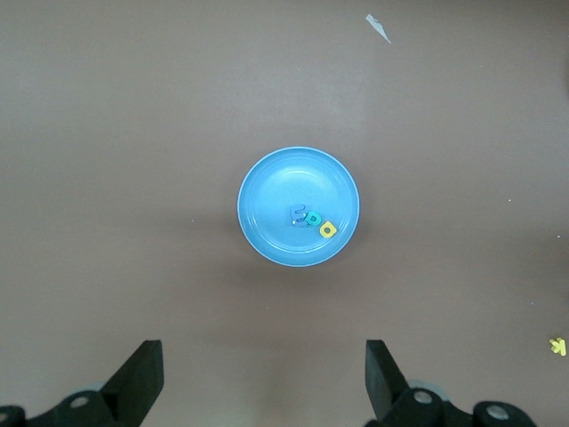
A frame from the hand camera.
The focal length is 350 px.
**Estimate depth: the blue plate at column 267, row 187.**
~569 mm

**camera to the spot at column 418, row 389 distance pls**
~110 mm

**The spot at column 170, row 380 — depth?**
~644 mm

